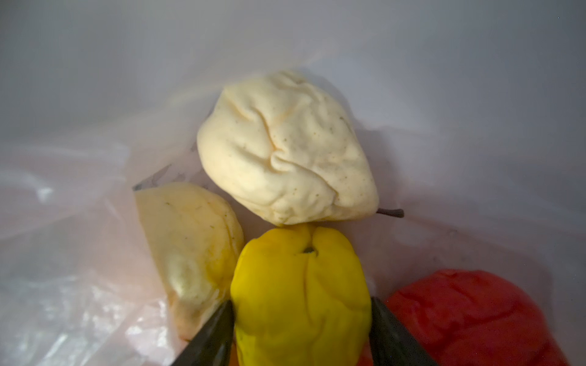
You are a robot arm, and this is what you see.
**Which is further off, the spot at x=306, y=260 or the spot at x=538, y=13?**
The spot at x=538, y=13

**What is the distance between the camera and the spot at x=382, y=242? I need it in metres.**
0.126 m

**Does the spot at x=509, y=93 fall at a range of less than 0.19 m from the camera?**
Yep

